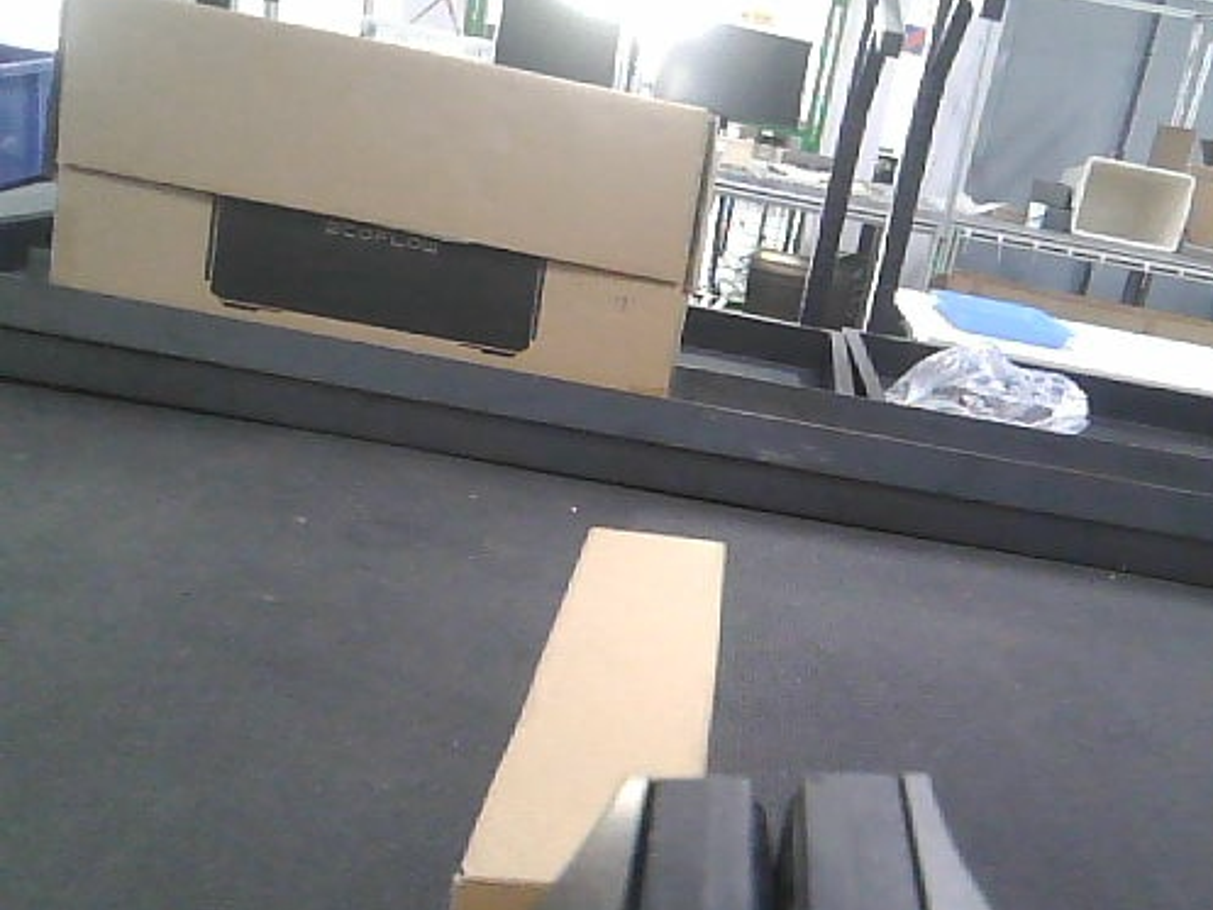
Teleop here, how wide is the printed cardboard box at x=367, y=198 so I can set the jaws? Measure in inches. 8.6 inches or so.
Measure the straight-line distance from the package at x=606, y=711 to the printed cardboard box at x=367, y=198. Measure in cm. 68.7 centimeters or so.
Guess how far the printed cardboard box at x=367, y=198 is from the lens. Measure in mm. Roughly 911 millimeters.
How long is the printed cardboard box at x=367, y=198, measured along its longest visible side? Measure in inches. About 18.2 inches, I think.
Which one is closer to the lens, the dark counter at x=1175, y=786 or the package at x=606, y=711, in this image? Should be the package.
